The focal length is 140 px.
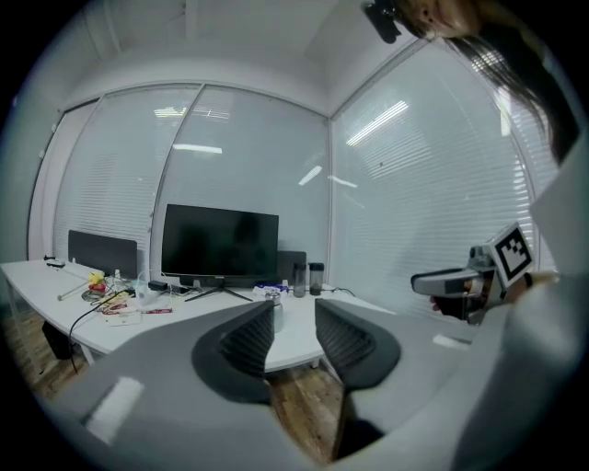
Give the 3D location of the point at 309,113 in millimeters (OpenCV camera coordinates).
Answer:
(137, -1181, 1112)

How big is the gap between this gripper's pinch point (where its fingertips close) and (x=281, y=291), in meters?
0.71

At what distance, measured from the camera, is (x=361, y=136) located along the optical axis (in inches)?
32.36

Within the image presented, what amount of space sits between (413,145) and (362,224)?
20.95 inches

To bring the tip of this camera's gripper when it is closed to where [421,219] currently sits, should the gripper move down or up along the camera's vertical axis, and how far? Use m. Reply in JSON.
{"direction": "up", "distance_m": 0.114}

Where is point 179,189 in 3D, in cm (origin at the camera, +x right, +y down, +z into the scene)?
(-73.0, -27.0, 69.5)

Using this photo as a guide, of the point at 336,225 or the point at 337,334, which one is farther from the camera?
the point at 336,225

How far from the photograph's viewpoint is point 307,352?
1.040 feet

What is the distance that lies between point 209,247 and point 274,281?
1.459ft

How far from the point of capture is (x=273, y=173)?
3.113ft

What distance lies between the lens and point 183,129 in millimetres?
686

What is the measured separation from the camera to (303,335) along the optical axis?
1.308 feet

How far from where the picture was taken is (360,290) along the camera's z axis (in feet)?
2.56

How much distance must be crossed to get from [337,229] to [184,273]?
1.02 metres

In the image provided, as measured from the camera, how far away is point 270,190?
0.93 meters

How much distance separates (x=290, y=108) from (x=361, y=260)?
56.59 inches

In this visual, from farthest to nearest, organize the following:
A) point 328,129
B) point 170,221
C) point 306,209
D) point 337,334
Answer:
point 328,129 > point 306,209 > point 170,221 > point 337,334

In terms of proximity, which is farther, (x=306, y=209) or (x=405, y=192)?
(x=306, y=209)

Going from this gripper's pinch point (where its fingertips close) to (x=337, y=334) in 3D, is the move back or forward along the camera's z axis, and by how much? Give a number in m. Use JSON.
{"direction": "back", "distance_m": 0.026}

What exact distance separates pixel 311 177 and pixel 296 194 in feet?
0.70

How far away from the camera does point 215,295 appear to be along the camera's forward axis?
63.0 centimetres

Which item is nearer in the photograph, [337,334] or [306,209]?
[337,334]

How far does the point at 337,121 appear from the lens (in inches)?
42.68

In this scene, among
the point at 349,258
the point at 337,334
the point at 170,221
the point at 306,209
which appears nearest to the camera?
the point at 337,334

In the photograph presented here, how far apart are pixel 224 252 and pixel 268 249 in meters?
0.24

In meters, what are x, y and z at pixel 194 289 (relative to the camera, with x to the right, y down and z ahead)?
(-0.559, 0.312, 0.635)

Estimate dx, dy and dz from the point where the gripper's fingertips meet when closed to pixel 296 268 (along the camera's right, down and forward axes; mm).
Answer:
(-2, 143, 648)
